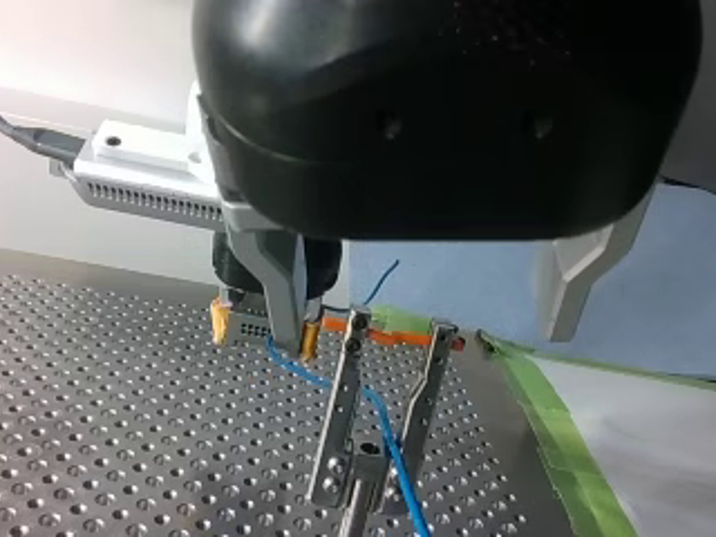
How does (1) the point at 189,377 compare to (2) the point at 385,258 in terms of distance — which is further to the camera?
(2) the point at 385,258

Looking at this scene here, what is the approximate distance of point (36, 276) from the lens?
1.960 ft

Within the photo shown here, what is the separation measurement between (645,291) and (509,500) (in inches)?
20.11

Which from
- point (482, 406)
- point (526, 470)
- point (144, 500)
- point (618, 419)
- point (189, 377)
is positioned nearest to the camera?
point (144, 500)

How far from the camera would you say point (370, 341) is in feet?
2.022

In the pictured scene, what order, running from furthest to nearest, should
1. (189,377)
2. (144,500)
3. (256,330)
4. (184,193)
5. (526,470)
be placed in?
(189,377)
(526,470)
(256,330)
(144,500)
(184,193)

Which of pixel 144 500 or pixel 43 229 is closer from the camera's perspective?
pixel 144 500

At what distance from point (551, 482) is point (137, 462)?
0.866 ft

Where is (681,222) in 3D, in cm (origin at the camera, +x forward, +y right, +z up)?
(100.4, 47.9, 6.8)

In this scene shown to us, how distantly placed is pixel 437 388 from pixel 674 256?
0.830 m

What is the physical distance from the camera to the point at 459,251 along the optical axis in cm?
93.9

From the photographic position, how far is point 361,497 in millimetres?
207

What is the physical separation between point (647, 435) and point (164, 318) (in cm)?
41.4

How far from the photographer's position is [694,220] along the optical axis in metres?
1.020

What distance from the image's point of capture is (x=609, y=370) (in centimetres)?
70.0

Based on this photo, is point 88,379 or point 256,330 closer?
point 256,330

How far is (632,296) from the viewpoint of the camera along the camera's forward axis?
0.833 m

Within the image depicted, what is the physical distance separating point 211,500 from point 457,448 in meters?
0.178

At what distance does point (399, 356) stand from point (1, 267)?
354 millimetres

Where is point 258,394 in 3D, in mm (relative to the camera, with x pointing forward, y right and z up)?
(479, -70, -89)

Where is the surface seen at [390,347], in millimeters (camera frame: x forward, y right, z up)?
(609, 29, -72)

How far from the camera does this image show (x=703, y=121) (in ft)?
3.567

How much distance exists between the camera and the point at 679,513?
0.453 m
